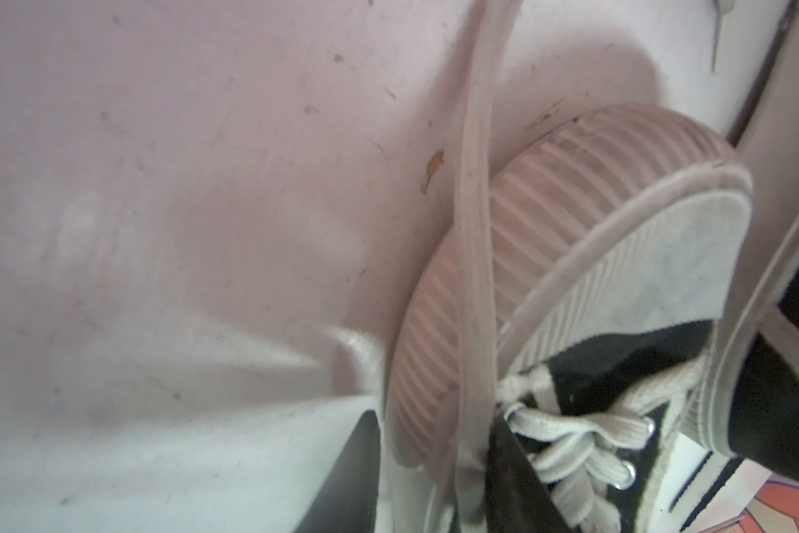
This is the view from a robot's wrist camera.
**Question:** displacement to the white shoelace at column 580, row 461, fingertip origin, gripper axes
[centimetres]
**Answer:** right 4.5 centimetres, down 1.1 centimetres and back 0.1 centimetres

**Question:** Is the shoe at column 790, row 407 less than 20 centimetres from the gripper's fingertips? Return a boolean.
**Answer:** true

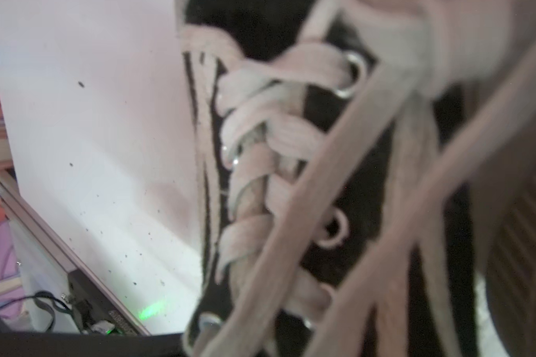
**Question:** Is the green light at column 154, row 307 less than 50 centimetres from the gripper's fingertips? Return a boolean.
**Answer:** true

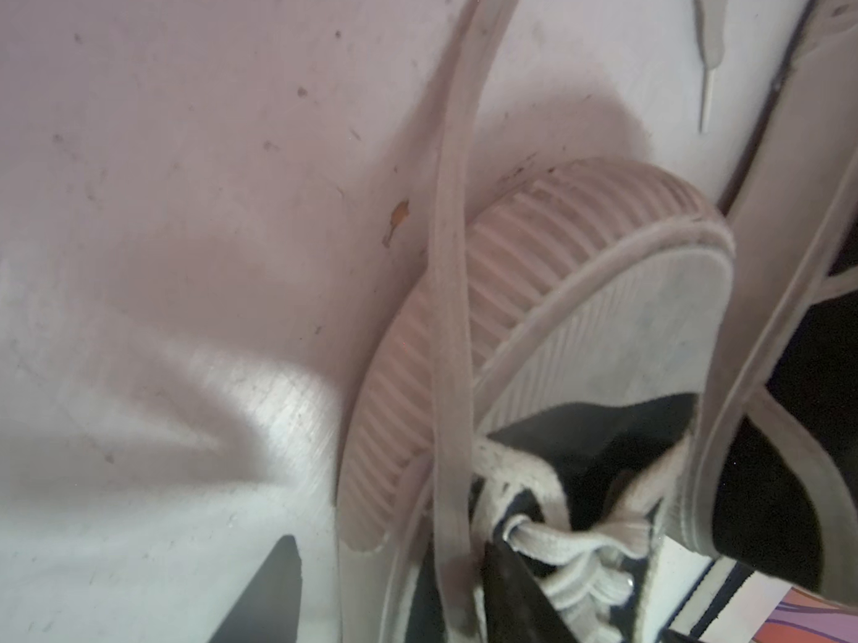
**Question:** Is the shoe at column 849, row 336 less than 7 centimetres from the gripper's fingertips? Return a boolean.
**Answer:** false

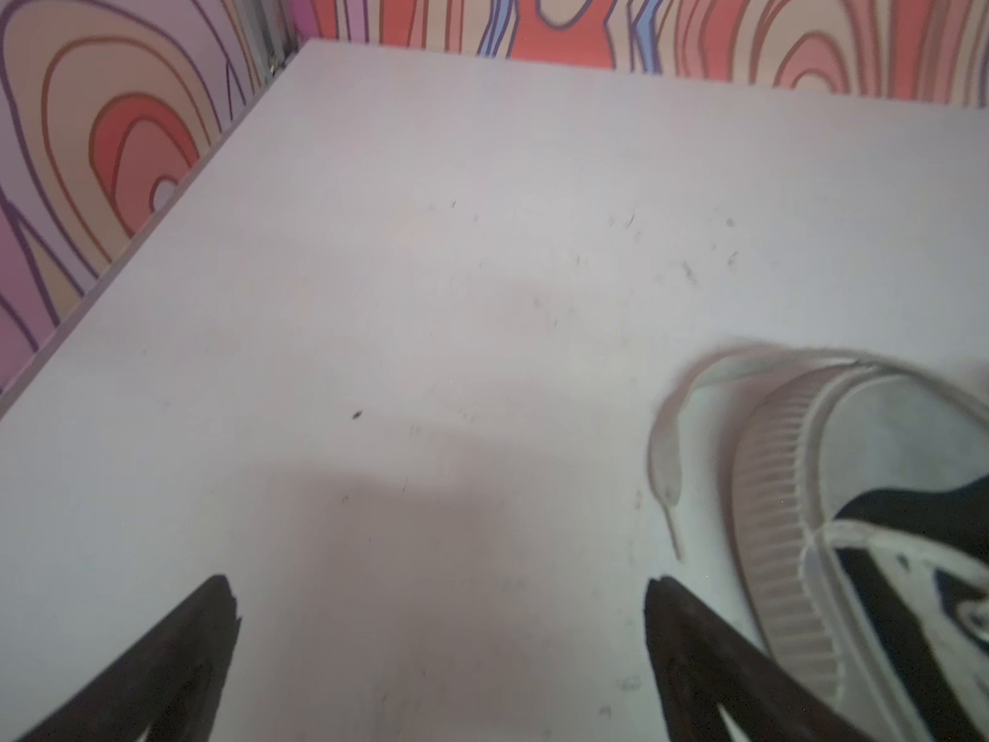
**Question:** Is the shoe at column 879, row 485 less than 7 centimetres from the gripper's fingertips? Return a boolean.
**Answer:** false

